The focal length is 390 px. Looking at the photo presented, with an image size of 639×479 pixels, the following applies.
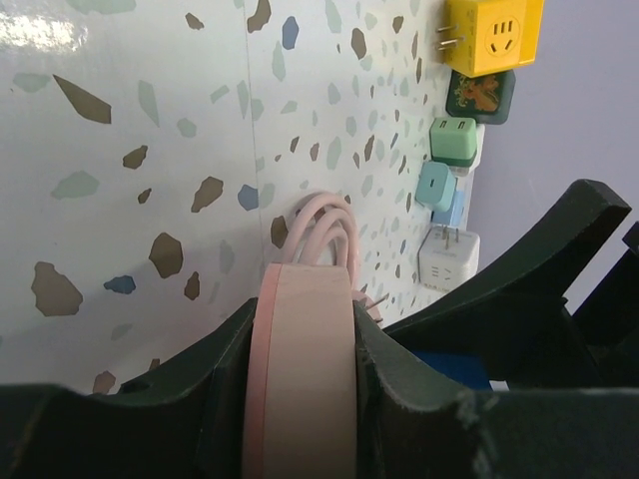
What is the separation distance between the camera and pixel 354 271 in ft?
0.936

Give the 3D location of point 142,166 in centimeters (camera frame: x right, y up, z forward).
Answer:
(-6.4, 2.7, 13.5)

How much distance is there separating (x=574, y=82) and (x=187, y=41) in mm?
588

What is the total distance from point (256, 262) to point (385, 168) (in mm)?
160

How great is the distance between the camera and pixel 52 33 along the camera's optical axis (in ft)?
0.344

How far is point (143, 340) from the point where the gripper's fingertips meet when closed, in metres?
0.065

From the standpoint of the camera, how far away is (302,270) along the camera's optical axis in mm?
125

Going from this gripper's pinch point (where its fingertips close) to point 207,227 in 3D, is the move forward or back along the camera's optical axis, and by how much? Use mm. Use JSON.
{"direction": "forward", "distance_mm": 19}

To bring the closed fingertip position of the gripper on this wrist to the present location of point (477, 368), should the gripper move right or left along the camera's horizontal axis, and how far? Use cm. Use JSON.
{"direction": "right", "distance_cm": 7.2}

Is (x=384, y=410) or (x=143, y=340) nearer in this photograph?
(x=384, y=410)

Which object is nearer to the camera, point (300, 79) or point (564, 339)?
point (564, 339)

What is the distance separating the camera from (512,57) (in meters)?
0.333

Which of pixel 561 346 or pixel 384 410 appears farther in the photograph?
pixel 561 346

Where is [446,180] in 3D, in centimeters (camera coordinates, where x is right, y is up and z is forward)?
(11.9, 6.2, 38.3)

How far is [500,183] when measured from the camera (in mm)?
640

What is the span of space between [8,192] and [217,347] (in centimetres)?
7.2

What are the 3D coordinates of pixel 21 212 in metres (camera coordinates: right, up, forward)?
(-0.085, 0.009, 0.107)

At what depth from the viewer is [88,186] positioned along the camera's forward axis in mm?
121

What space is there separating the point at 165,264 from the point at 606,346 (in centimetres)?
17.2

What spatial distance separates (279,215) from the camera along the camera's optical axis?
0.685ft

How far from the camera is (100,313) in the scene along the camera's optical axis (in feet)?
0.438

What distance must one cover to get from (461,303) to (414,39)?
0.811 feet

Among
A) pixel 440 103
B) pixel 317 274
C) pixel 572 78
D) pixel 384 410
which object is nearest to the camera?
pixel 384 410

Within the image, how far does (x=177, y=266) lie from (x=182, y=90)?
0.224 feet

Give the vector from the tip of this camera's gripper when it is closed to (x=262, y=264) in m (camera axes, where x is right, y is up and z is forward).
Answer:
(-0.025, 0.013, 0.057)

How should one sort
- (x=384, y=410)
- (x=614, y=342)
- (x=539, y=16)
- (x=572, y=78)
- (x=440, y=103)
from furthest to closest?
(x=572, y=78)
(x=440, y=103)
(x=539, y=16)
(x=614, y=342)
(x=384, y=410)

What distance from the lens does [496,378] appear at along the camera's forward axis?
180mm
